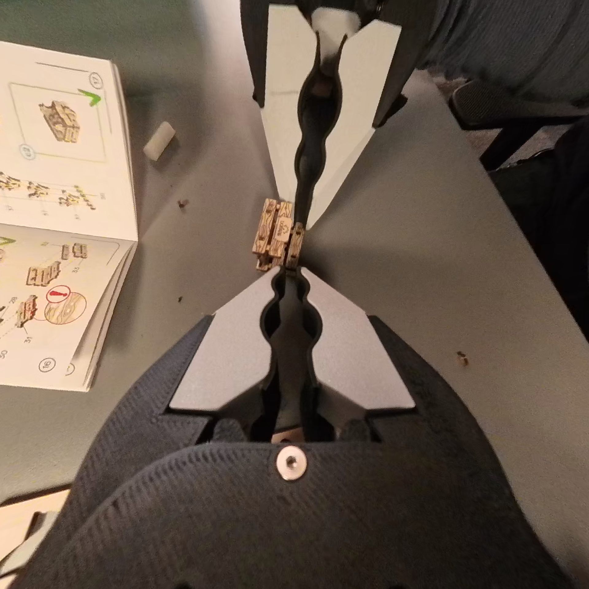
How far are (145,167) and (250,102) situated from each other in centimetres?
9.9

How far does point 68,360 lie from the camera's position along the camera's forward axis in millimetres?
116

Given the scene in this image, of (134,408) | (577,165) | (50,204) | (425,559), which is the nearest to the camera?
(425,559)

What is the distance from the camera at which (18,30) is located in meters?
0.199

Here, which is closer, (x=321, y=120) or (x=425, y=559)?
(x=425, y=559)

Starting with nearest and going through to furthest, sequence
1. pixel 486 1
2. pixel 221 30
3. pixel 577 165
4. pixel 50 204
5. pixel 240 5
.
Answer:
1. pixel 240 5
2. pixel 50 204
3. pixel 486 1
4. pixel 221 30
5. pixel 577 165

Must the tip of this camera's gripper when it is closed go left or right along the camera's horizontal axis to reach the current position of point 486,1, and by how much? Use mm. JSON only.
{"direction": "right", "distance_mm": 134}

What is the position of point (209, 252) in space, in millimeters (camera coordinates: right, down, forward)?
(-55, -27, 159)

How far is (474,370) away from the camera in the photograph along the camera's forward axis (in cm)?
15.2

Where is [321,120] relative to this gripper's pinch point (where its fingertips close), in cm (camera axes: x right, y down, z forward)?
(2.2, -12.8, 5.1)

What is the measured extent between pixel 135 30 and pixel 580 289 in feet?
1.506

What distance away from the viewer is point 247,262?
0.159 metres

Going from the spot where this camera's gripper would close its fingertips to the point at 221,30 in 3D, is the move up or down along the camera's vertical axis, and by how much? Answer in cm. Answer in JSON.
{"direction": "up", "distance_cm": 22.3}

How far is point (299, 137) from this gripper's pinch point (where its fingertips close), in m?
0.073

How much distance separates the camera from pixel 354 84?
0.409 ft

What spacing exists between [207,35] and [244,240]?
206mm

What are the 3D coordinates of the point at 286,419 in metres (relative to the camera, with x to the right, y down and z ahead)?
(-0.004, 0.068, 0.134)

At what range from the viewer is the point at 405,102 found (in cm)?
20.8

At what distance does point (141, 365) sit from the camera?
13.6cm

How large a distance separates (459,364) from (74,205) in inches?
9.86

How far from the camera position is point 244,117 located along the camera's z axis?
0.195 m

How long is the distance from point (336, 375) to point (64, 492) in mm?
144

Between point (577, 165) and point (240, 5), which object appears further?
point (577, 165)

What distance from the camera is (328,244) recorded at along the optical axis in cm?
16.9

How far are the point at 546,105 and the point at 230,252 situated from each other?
1.641 feet

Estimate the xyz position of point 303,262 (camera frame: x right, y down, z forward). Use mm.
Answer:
(6, -21, 163)

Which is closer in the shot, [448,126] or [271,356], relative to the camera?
[271,356]
